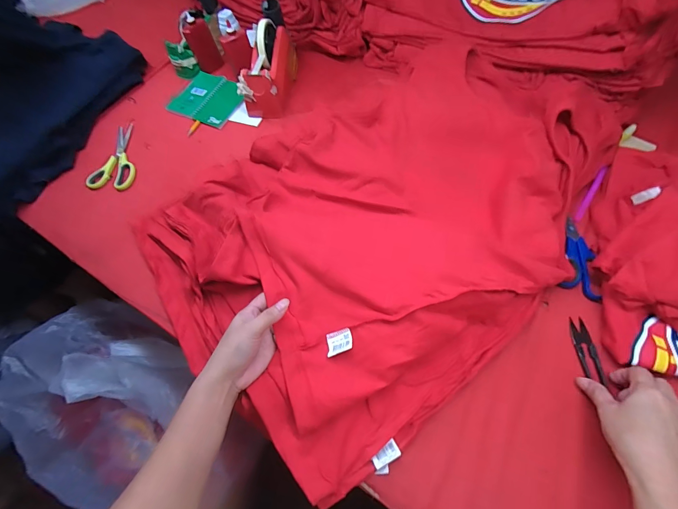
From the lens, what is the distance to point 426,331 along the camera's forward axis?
0.39 metres

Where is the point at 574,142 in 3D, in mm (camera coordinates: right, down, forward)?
(350, -166, 484)

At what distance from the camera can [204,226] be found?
51.8 cm

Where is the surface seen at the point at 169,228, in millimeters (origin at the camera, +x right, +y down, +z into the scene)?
(-273, -42, 523)

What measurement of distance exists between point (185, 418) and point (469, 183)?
48.7cm

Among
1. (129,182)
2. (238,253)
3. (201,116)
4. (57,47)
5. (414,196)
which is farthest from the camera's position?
(57,47)

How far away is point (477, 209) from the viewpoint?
47.9 centimetres

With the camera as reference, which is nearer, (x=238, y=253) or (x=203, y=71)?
(x=238, y=253)

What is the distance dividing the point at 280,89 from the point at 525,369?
65.4 cm

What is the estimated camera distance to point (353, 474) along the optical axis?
0.38 meters

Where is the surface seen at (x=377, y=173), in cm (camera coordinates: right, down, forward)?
(6.3, -13.4, 53.4)

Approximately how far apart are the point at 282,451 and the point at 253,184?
40.1 cm

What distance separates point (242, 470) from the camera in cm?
60.7

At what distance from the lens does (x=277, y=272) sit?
0.44 m

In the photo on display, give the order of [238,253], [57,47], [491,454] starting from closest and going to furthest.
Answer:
[491,454]
[238,253]
[57,47]

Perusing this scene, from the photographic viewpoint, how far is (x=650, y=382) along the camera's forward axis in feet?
1.12

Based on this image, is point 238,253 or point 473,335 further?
point 238,253

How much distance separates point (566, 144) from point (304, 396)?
1.669 feet

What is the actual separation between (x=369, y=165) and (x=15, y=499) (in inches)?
62.14

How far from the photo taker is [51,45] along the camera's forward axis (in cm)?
77.8

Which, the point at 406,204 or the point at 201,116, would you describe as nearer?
the point at 406,204

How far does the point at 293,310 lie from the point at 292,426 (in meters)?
0.14

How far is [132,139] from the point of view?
69.3 centimetres
